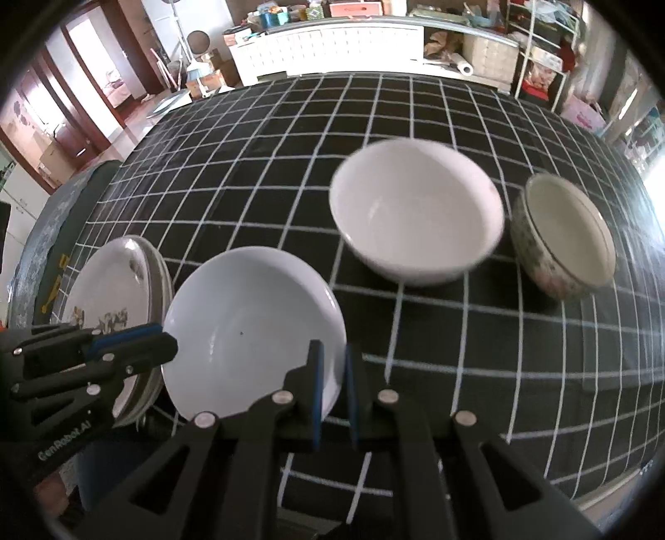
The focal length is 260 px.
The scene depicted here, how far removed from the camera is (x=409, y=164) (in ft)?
0.57

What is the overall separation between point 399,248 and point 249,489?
176mm

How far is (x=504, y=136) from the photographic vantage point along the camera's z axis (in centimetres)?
24.4

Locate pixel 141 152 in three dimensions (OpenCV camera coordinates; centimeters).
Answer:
(-40.0, -27.1, 36.6)

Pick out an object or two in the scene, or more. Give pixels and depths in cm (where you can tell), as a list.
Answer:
- table (291, 137): 27.9 cm
- patterned bowl (565, 237)
- plain white bowl (254, 328): 16.3 cm

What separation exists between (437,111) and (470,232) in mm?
242

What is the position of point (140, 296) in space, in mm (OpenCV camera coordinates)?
(-185, 14, 193)

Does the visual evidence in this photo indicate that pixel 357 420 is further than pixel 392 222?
No

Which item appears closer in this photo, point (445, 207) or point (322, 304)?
point (322, 304)

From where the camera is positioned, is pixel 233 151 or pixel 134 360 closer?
pixel 134 360

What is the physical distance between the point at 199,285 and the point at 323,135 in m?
0.23

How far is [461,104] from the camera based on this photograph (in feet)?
0.92

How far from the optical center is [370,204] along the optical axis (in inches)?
7.19

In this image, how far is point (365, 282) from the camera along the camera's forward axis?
0.19 metres

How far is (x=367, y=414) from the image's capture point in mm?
75

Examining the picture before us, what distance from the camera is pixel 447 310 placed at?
0.17m

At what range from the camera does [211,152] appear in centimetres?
29.8

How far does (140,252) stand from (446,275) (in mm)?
238
